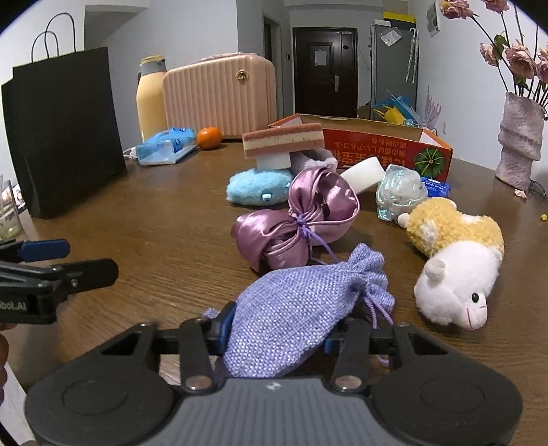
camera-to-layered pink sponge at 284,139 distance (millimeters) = 290
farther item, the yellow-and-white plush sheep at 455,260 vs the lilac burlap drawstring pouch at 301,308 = yellow-and-white plush sheep
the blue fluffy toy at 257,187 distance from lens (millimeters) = 296
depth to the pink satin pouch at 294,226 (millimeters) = 208
